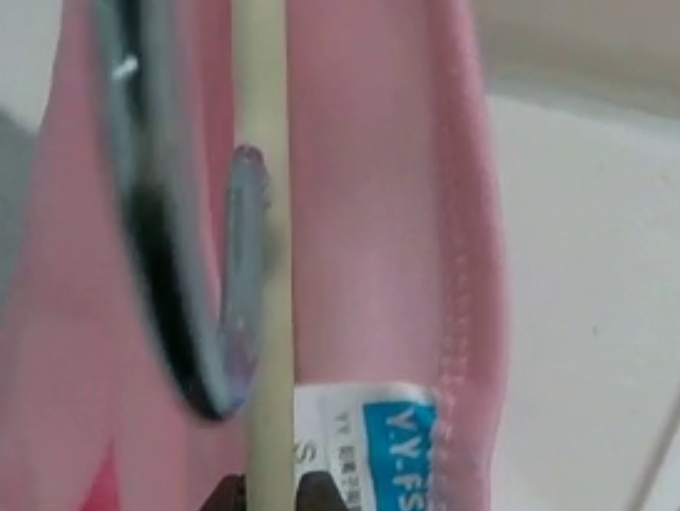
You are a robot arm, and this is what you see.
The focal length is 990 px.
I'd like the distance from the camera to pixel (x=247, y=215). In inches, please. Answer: ~5.1 in
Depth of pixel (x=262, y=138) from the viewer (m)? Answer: ~0.133 m
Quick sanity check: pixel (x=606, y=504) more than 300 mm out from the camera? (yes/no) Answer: Yes
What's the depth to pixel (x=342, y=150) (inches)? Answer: ~6.7 in
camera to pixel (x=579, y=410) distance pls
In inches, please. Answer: ~24.0 in
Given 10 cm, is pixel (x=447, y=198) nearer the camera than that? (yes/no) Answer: No
